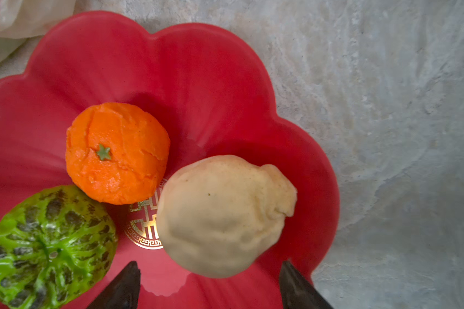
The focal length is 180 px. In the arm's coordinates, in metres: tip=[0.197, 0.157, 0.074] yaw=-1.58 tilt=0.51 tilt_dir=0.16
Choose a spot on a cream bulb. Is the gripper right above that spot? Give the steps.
Cream bulb: at (222, 215)
Going straight down, the gripper lands at: (212, 258)
Error right in the picture ~ 0.006 m
Error up in the picture ~ 0.024 m
Picture right, in the arm's axes = (cos(yaw), sin(yaw)) = (cos(-1.58), sin(-1.58)) = (-0.009, -1.000)
Picture up, in the arm's axes = (-sin(yaw), cos(yaw)) = (1.000, -0.009)
Move = error right * picture right + error up * picture up = 0.006 * (-0.009, -1.000) + 0.024 * (1.000, -0.009) = (0.024, -0.006) m
Goal = tip + move = (0.197, 0.157) + (0.024, -0.006) = (0.221, 0.151) m
Length of the move = sqrt(0.024**2 + (-0.006)**2) = 0.025 m
Lined up (within 0.02 m)? 0.025 >= 0.02, so no
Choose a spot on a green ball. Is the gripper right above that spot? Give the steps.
Green ball: at (44, 251)
Going straight down, the gripper lands at: (212, 258)
Error right in the picture ~ -0.098 m
Error up in the picture ~ 0.002 m
Picture right, in the arm's axes = (cos(yaw), sin(yaw)) = (cos(-1.58), sin(-1.58)) = (-0.009, -1.000)
Picture up, in the arm's axes = (-sin(yaw), cos(yaw)) = (1.000, -0.009)
Move = error right * picture right + error up * picture up = -0.098 * (-0.009, -1.000) + 0.002 * (1.000, -0.009) = (0.003, 0.098) m
Goal = tip + move = (0.197, 0.157) + (0.003, 0.098) = (0.200, 0.255) m
Length of the move = sqrt(0.003**2 + 0.098**2) = 0.098 m
Lined up (within 0.02 m)? 0.098 >= 0.02, so no
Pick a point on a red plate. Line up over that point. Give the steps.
Red plate: at (210, 60)
Going straight down, the gripper lands at: (212, 258)
Error right in the picture ~ -0.003 m
Error up in the picture ~ 0.112 m
Picture right, in the arm's axes = (cos(yaw), sin(yaw)) = (cos(-1.58), sin(-1.58)) = (-0.009, -1.000)
Picture up, in the arm's axes = (-sin(yaw), cos(yaw)) = (1.000, -0.009)
Move = error right * picture right + error up * picture up = -0.003 * (-0.009, -1.000) + 0.112 * (1.000, -0.009) = (0.112, 0.002) m
Goal = tip + move = (0.197, 0.157) + (0.112, 0.002) = (0.309, 0.159) m
Length of the move = sqrt(0.112**2 + 0.002**2) = 0.112 m
Lined up before moving (within 0.02 m)? 0.112 >= 0.02, so no
